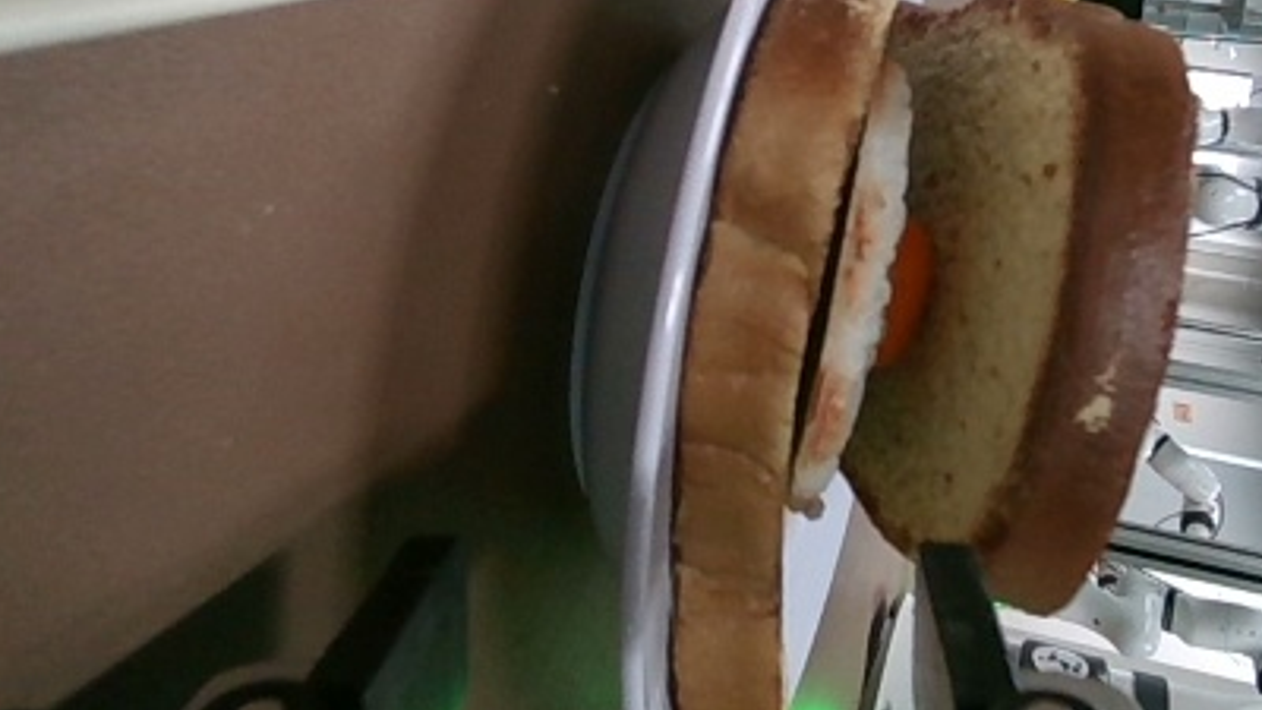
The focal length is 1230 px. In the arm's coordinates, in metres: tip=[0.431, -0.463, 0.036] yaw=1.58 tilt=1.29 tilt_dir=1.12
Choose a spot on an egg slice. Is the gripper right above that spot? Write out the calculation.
Egg slice: at (859, 298)
Spot straight below the gripper: (399, 567)
Gap right in the picture ≈ 0.059 m
Gap up in the picture ≈ 0.016 m
Picture right, in the arm's axes = (cos(yaw), sin(yaw)) = (cos(1.58), sin(1.58)) = (-0.009, 1.000)
Picture up, in the arm's axes = (-sin(yaw), cos(yaw)) = (-1.000, -0.009)
Move = gap right × picture right + gap up × picture up = 0.059 × (-0.009, 1.000) + 0.016 × (-1.000, -0.009) = (-0.017, 0.059) m
Target = tip + move = (0.431, -0.463) + (-0.017, 0.059) = (0.414, -0.404) m
Length of the move = √((-0.017)² + 0.059²) = 0.061 m
Lined up (within 0.02 m)? 0.061 ≥ 0.02, so no
